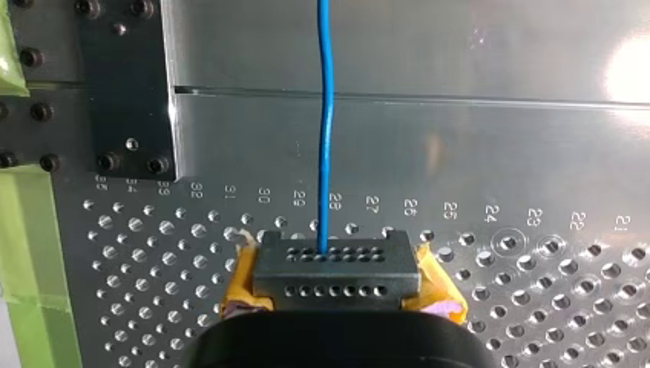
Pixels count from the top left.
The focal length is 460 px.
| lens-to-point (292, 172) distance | 24.7 cm |
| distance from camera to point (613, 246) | 22.6 cm |
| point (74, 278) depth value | 29.8 cm |
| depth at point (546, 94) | 21.1 cm |
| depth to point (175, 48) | 23.9 cm |
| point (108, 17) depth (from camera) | 23.6 cm |
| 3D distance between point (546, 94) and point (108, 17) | 21.8 cm |
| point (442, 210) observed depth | 23.7 cm |
